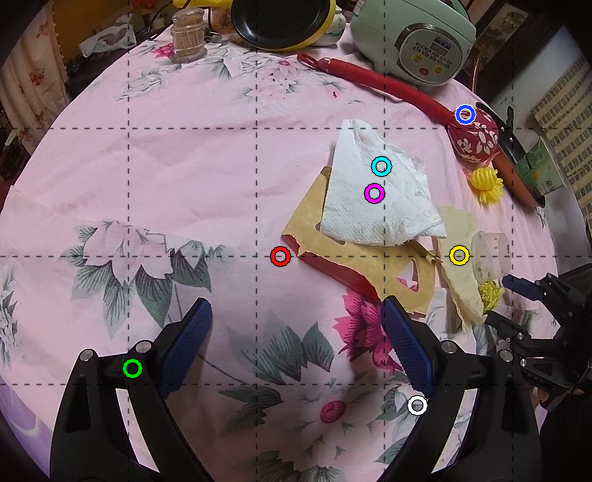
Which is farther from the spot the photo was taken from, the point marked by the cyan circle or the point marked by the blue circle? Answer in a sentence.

It's the point marked by the blue circle.

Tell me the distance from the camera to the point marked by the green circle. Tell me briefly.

53 millimetres from the camera.

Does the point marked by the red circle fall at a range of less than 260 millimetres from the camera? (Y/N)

Y

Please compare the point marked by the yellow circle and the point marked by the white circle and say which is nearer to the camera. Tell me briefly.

Should be the point marked by the white circle.

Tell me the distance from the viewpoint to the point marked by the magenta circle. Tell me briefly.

141 millimetres from the camera.

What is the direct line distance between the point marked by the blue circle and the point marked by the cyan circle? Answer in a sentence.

That's roughly 200 millimetres.

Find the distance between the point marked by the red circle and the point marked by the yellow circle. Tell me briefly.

Around 154 millimetres, point to point.

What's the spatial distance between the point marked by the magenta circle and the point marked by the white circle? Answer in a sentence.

They're about 161 millimetres apart.

